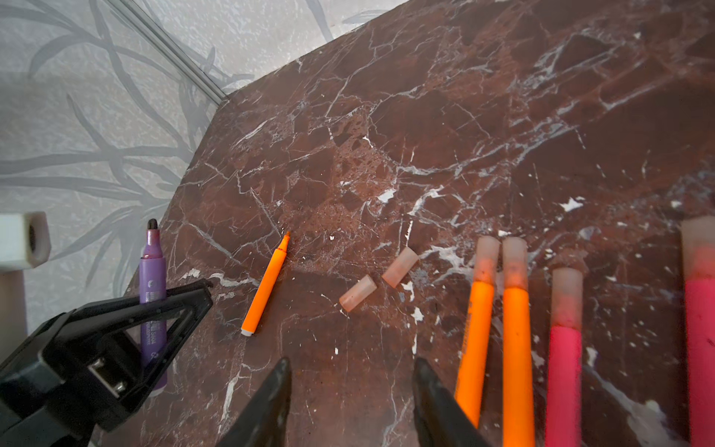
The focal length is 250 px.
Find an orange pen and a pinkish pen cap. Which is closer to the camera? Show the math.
Orange pen: at (259, 303), depth ≈ 29.4 cm
Pinkish pen cap: at (358, 292), depth ≈ 23.7 cm
Depths: 23.7 < 29.4
Answer: pinkish pen cap
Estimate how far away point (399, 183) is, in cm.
28.1
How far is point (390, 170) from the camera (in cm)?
29.5
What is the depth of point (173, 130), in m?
0.653
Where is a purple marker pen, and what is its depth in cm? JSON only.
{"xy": [152, 263], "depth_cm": 18.1}
